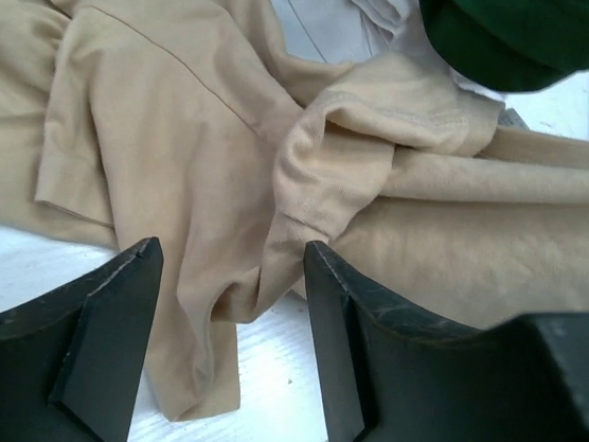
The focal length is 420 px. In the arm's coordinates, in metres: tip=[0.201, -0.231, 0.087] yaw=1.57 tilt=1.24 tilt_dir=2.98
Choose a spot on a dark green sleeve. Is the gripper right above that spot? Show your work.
Dark green sleeve: pixel (506, 6)
Spot straight below the gripper: (196, 264)
Gap right in the image ~ 0.106 m
Gap up in the image ~ 0.105 m
Image right, in the arm's axes = (cos(yaw), sin(yaw)) = (cos(1.57), sin(1.57)) = (0.001, 1.000)
Image up, in the arm's axes = (-sin(yaw), cos(yaw)) = (-1.000, 0.001)
Move = gap right * image right + gap up * image up = 0.106 * (0.001, 1.000) + 0.105 * (-1.000, 0.001) = (-0.105, 0.106) m
Goal = tip + move = (0.201, -0.231) + (-0.105, 0.106) = (0.096, -0.125) m
Distance to move = sqrt((-0.105)**2 + 0.106**2) = 0.149 m
Lined up (within 0.02 m)? 0.149 >= 0.02, so no
